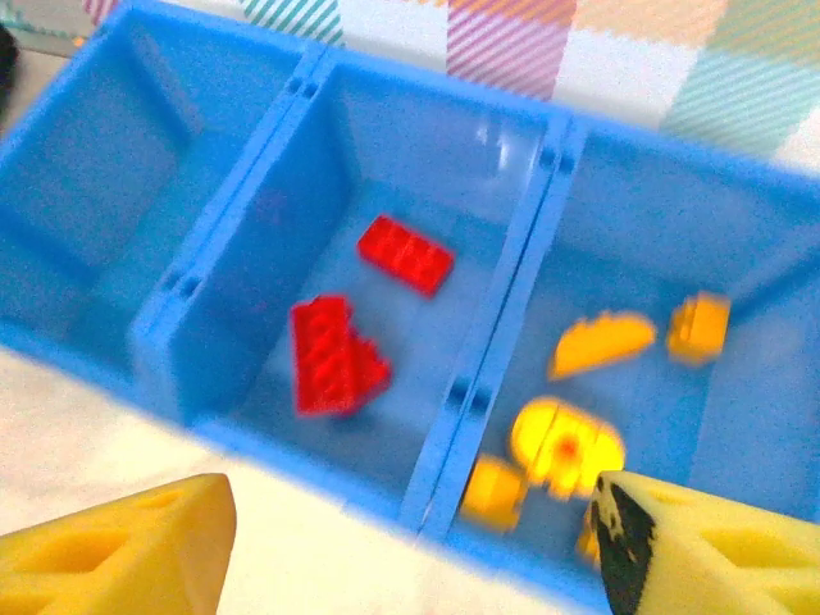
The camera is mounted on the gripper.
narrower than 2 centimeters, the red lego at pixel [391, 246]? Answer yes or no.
no
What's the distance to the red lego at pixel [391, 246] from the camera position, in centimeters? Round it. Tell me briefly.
In camera coordinates, the red lego at pixel [391, 246] has a depth of 35 centimeters.
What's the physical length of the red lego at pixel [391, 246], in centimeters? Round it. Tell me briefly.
Taking its longest dimension, the red lego at pixel [391, 246] measures about 6 centimeters.
